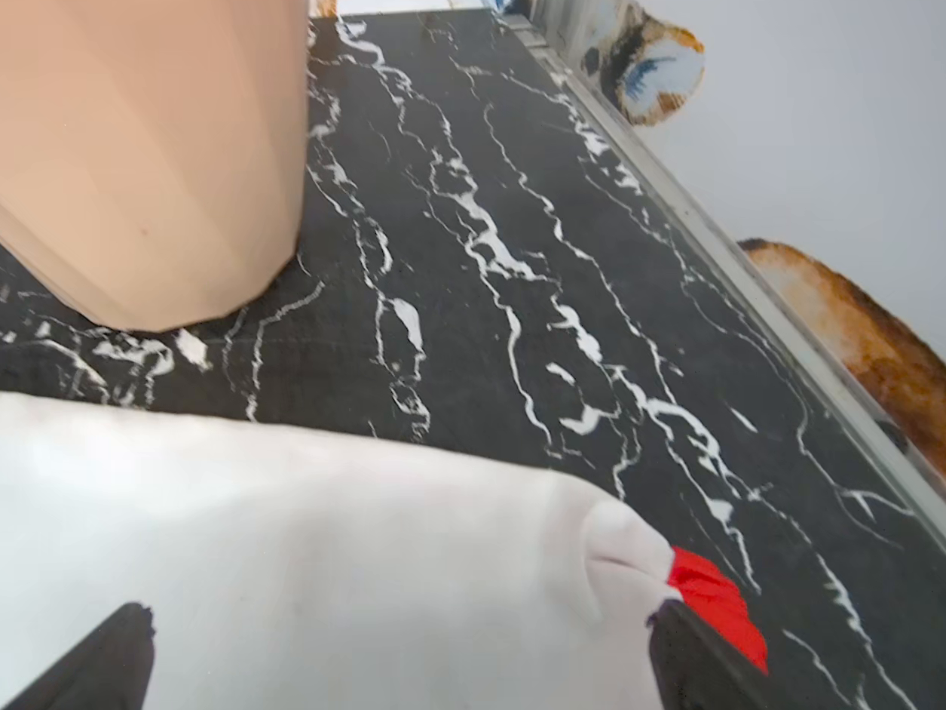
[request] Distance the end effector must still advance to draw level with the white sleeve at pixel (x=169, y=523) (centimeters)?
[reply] 5.1 cm
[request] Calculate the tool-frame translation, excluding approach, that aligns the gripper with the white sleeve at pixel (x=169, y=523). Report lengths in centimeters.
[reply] left: 7.2 cm, down: 2.8 cm
